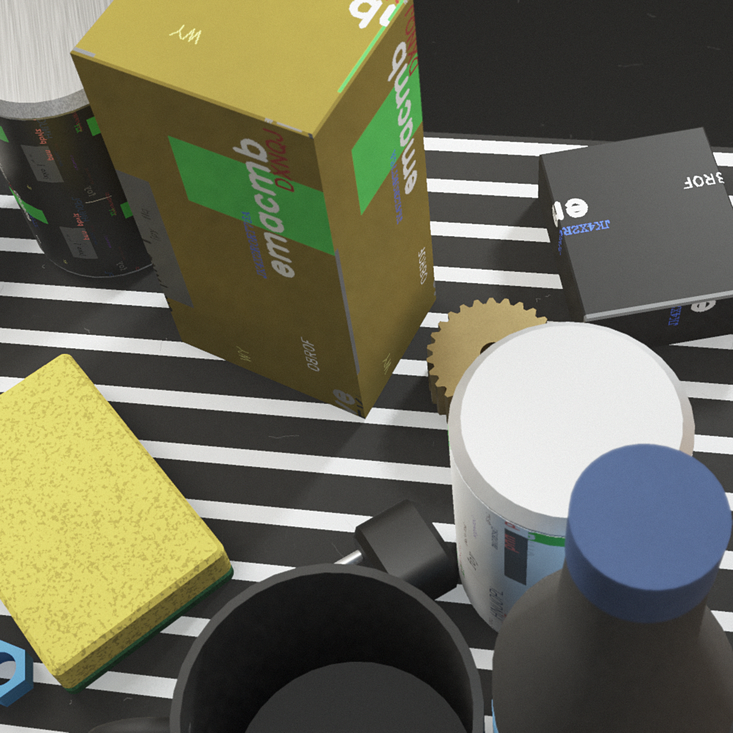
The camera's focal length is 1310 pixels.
Which one is deeper in the image, point (x=652, y=314) or the bottle seen at (x=624, y=608)? Of the bottle seen at (x=624, y=608) and point (x=652, y=314), the more distant from the viewpoint is point (x=652, y=314).
For this image, is the camera closer to point (x=486, y=365) or not, when compared with the charger seen at (x=406, y=549)? Yes.
Between point (x=655, y=318) and the box seen at (x=274, y=178), which is further from where the shot was taken? Of the box seen at (x=274, y=178) and point (x=655, y=318), the one with the larger depth is point (x=655, y=318).
how far away is point (x=621, y=435) from the camera in this shot The distance from the camera to point (x=621, y=435) is 38.9 cm.
